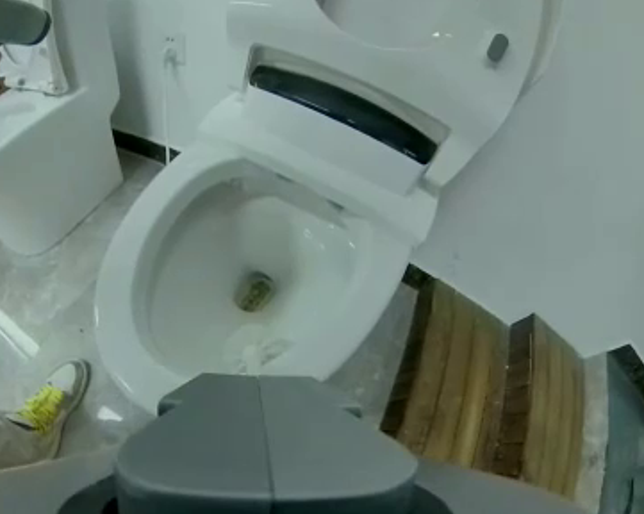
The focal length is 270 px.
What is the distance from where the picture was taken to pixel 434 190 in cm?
42.8

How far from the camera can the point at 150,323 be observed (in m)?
0.319

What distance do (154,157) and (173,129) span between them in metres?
0.203

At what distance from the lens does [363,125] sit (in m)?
0.391

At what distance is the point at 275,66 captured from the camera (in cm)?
39.3

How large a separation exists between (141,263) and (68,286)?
574 millimetres

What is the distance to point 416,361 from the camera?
702 millimetres

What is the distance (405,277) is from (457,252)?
0.196 meters

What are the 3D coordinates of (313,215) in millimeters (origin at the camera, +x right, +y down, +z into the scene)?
(-17, -84, 544)

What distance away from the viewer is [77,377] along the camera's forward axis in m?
0.424

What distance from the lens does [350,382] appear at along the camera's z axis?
2.251 ft

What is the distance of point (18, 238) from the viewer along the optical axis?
0.490 metres

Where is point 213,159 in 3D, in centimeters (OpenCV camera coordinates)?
(-17.2, -16.6, 41.6)

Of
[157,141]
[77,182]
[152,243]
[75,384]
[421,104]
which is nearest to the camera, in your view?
[152,243]

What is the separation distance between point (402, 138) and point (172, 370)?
0.430m

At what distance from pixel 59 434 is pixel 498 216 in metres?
1.203

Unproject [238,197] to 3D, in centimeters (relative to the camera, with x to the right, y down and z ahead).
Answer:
(-16.0, -12.1, 51.2)

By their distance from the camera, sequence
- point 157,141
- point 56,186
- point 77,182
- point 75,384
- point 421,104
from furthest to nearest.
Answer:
point 157,141, point 77,182, point 56,186, point 75,384, point 421,104

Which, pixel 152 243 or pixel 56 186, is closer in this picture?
pixel 152 243

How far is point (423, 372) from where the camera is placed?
67.3cm

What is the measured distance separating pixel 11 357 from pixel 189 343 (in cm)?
61.4

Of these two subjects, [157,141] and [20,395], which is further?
[157,141]

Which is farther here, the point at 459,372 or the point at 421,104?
the point at 459,372
